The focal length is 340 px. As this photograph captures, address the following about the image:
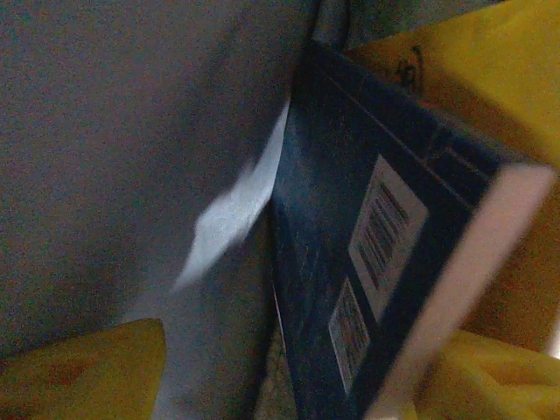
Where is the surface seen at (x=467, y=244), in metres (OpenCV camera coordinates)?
(0.031, 0.006, 0.058)

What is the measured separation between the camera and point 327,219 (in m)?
0.117

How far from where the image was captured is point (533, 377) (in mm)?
65

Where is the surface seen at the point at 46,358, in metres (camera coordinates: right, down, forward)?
(-0.049, 0.031, 0.070)

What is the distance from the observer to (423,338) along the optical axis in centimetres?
6.8

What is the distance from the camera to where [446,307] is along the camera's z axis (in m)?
0.064

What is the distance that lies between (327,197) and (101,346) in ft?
0.258

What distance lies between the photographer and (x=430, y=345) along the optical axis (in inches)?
2.73

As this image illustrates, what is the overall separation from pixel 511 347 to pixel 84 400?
85mm

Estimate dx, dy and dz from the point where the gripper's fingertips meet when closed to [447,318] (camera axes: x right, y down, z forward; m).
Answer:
(0.031, -0.013, -0.027)

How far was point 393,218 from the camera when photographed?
78mm

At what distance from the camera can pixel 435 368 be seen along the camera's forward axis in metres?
0.074

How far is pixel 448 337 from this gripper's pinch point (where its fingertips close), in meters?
0.042

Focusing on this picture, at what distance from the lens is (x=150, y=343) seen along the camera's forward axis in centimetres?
8.4

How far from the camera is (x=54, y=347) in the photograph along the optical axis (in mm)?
73

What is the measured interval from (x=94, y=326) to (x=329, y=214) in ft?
0.263

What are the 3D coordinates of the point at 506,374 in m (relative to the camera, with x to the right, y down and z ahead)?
(0.047, 0.035, 0.071)

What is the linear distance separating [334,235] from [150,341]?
61mm

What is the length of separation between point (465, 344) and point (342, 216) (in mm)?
47

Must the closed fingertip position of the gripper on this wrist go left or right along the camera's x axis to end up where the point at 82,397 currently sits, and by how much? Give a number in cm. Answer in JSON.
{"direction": "left", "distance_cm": 3.5}

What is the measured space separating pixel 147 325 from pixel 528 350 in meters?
0.088
